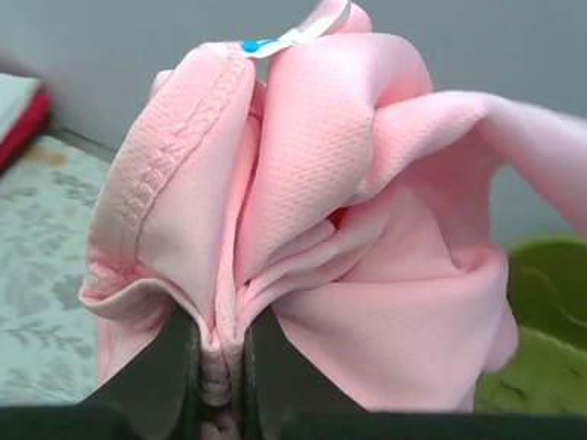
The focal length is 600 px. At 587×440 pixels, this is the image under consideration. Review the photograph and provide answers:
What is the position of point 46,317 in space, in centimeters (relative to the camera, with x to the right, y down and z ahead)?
(-29.4, 11.6, 68.5)

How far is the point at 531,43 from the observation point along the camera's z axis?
469 millimetres

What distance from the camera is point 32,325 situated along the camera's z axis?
0.68 meters

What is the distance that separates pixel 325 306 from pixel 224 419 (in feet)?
0.13

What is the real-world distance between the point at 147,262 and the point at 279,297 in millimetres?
32

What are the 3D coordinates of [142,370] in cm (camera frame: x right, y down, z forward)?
(-2.3, 2.3, 8.9)

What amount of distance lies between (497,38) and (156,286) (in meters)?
0.43

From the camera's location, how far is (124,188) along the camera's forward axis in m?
0.12

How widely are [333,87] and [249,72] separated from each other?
0.69 inches

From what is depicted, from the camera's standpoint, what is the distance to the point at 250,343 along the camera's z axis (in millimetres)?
105

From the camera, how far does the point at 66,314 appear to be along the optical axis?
0.69m

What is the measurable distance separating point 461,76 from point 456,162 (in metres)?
0.40

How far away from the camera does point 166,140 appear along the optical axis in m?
0.12

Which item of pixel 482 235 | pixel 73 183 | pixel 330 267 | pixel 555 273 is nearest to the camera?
pixel 330 267

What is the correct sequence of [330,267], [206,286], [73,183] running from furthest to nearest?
[73,183] → [330,267] → [206,286]

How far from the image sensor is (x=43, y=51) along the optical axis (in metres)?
0.79

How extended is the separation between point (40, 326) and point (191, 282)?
636 millimetres

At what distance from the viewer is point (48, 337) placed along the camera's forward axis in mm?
669

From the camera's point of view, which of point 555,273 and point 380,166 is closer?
point 380,166

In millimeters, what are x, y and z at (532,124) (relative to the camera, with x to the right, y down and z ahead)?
(50, -20, 131)

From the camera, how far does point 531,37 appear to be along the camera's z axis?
465mm

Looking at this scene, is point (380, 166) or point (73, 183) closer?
point (380, 166)

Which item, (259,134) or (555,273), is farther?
(555,273)
